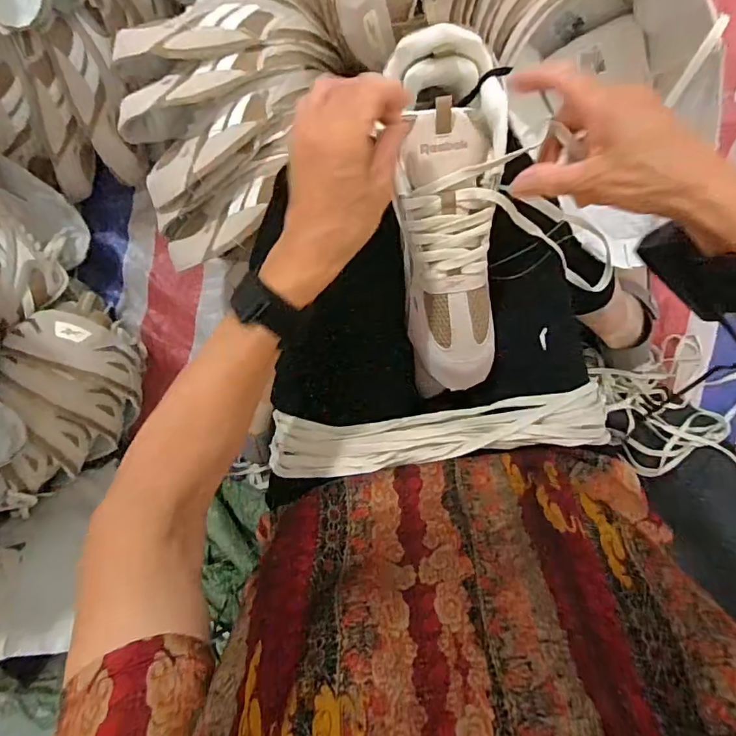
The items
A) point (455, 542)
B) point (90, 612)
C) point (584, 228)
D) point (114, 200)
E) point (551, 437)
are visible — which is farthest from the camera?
point (114, 200)

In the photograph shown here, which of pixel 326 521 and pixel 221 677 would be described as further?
pixel 326 521

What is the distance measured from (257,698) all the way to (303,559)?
9.6 centimetres

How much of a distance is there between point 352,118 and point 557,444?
0.29m

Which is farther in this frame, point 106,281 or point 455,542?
point 106,281

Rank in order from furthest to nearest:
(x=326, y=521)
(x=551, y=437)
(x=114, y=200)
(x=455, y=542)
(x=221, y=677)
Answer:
(x=114, y=200) > (x=551, y=437) > (x=326, y=521) > (x=455, y=542) > (x=221, y=677)

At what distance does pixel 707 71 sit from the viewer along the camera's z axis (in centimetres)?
39.0

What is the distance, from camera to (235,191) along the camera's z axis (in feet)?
1.81

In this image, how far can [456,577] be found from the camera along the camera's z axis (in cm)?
28.7

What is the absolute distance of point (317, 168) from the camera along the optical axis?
0.29 meters

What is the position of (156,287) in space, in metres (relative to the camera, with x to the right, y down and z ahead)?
(-0.306, -0.117, 0.730)

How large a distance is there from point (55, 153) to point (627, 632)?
2.539 ft

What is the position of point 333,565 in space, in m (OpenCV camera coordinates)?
(-0.023, 0.131, 0.334)

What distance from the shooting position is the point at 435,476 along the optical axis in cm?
40.4

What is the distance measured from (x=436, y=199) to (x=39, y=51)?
1.767ft

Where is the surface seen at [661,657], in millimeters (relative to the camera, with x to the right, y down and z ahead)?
(137, 135, 236)

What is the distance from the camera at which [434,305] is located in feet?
1.32

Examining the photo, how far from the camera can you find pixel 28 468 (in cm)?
59.2

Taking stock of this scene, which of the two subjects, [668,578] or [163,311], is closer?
[668,578]

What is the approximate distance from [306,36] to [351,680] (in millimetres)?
543

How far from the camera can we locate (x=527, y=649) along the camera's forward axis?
0.25m

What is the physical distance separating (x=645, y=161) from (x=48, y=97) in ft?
2.20

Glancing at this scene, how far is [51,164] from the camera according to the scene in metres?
0.66
